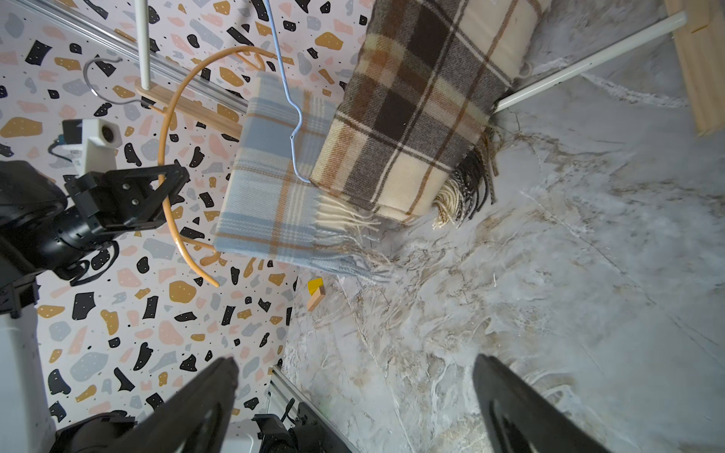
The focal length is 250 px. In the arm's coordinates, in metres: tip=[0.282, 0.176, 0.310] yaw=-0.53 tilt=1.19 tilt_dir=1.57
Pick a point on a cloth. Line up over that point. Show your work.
Cloth: at (441, 54)
Spot straight below the gripper: (585, 365)
Error right in the picture ≈ 0.001 m
Error up in the picture ≈ 0.302 m
Picture right, in the arm's axes = (cos(yaw), sin(yaw)) = (cos(-0.53), sin(-0.53)) = (0.863, -0.506)
Picture up, in the arm's axes = (-sin(yaw), cos(yaw)) = (0.506, 0.863)
Move = error right × picture right + error up × picture up = 0.001 × (0.863, -0.506) + 0.302 × (0.506, 0.863) = (0.154, 0.260) m
Goal = tip + move = (0.282, 0.176) + (0.154, 0.260) = (0.436, 0.436) m
Length of the move = √(0.154² + 0.260²) = 0.302 m
Already lined up (within 0.02 m)? 0.302 ≥ 0.02, so no
